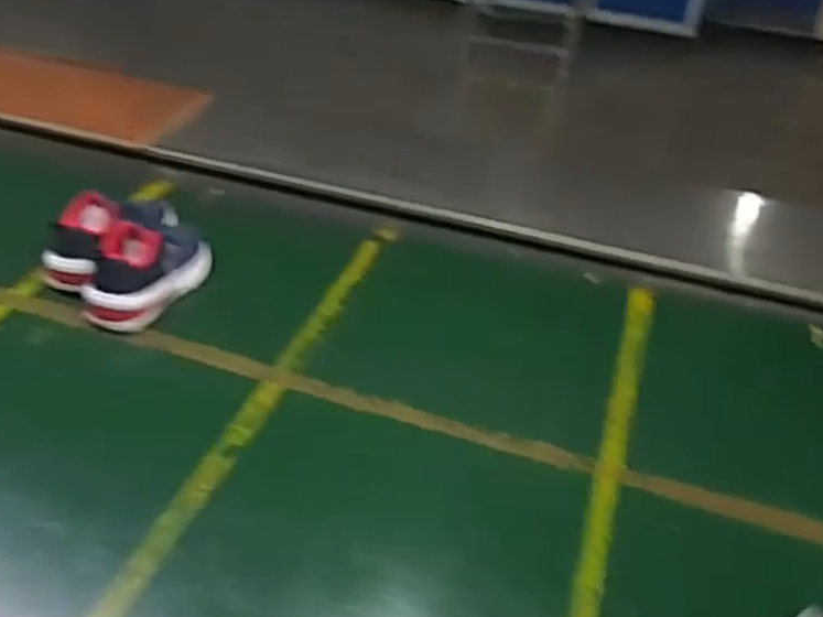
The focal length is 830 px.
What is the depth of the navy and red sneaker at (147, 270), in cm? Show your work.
Edges: (91, 277), (209, 276)
True size across the line of sight: about 14.0 cm
Apparent size = sqrt((209 - 91)^2 + (277 - 276)^2) = 118 px
Distance = focal length * true size / apparent size = 830 * 14.0 / 118 = 98.5 cm
